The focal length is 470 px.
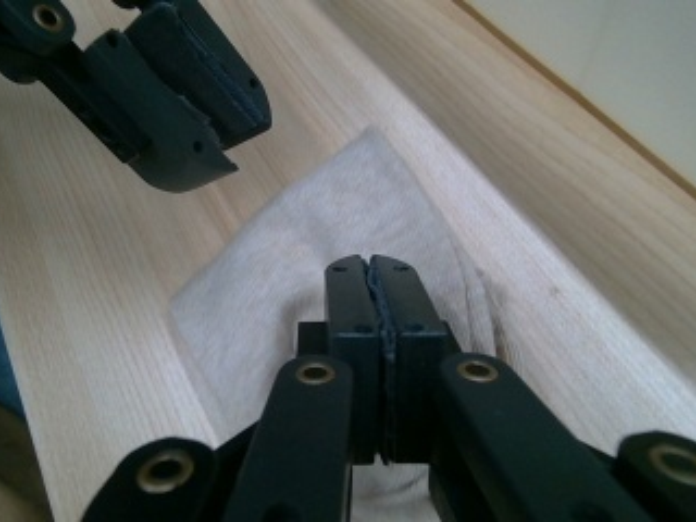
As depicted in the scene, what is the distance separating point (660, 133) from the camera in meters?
0.15

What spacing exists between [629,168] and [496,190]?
0.04 meters

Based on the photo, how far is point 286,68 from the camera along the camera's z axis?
7.60 inches

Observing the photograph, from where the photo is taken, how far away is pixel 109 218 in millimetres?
173

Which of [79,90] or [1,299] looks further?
[1,299]

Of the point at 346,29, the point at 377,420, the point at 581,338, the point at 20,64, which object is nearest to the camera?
the point at 377,420

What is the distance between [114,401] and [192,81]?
0.326 ft

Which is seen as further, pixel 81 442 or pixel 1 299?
pixel 1 299

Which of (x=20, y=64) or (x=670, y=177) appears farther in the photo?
(x=670, y=177)

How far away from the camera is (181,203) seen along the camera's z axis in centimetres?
17.2

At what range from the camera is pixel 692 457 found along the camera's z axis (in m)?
0.05

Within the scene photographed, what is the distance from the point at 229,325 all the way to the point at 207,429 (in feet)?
0.10

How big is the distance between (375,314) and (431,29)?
6.33 inches

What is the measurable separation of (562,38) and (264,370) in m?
0.14

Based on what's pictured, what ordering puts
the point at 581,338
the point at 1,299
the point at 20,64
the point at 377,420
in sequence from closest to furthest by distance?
the point at 377,420 → the point at 20,64 → the point at 581,338 → the point at 1,299

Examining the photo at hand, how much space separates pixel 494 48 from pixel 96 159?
0.534 ft

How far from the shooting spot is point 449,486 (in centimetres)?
6.2

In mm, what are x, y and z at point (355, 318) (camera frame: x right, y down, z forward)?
(1, 8, 70)

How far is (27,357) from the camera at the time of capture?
0.502 ft

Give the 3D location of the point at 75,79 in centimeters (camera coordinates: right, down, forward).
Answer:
(-5.8, -3.8, 9.6)

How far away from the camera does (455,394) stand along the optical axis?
0.190ft

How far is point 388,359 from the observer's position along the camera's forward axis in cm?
6.6

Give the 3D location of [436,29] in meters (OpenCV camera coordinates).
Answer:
(0.035, -0.094, 0.192)
